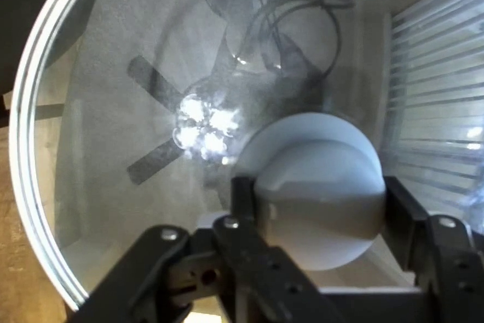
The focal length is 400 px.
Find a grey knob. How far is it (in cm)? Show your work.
Position in the image: (317, 234)
Endpoints: (290, 116), (344, 264)
Apparent size = √((344 - 290)² + (264 - 116)²) = 158 px
True size ≈ 6.4 cm
Distance = focal length × true size / apparent size = 400 × 6.4 / 158 = 16.2 cm
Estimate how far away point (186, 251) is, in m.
0.12
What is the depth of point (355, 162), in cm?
15.2
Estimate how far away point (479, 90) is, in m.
0.21
